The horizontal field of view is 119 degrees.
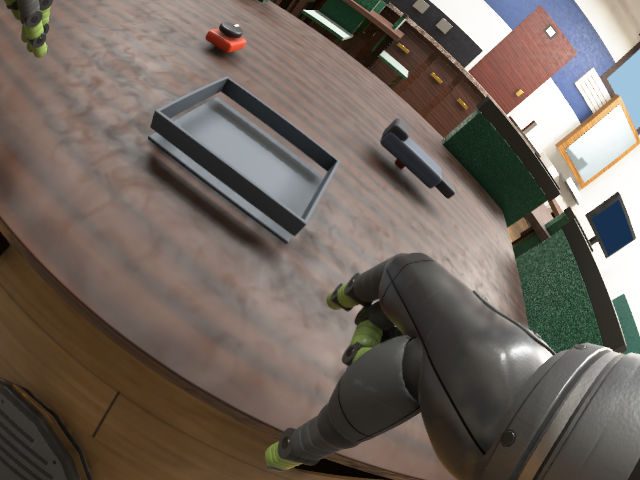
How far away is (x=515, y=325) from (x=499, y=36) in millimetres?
5106

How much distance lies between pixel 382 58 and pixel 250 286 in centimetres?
307.3

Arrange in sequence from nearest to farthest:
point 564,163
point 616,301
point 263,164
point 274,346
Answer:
point 274,346 < point 263,164 < point 616,301 < point 564,163

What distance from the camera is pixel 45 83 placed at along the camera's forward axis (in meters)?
0.210

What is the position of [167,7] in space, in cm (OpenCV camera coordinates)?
(-29.3, -44.7, 42.2)

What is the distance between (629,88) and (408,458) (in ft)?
20.231

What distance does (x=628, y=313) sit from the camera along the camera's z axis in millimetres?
2304

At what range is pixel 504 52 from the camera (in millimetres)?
3409

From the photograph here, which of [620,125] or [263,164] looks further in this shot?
[620,125]

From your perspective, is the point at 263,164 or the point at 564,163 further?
the point at 564,163

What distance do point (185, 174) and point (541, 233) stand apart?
1.851 metres

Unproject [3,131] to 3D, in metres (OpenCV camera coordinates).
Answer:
(-0.294, -0.101, 0.163)

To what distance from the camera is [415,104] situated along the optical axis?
3.416 m

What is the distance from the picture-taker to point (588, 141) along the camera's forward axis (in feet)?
11.291

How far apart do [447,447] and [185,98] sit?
33.5 centimetres

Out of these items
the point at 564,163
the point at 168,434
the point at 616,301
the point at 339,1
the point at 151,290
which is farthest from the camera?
the point at 564,163

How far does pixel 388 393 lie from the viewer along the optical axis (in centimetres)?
8.7

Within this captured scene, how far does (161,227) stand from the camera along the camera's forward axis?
23.1 cm

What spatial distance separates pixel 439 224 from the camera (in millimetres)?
536

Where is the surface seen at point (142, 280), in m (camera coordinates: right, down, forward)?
(-0.132, 0.030, 0.201)

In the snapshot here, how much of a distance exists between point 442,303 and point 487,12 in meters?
5.069

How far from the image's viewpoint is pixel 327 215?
14.23 inches

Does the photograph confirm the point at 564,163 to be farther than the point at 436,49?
Yes
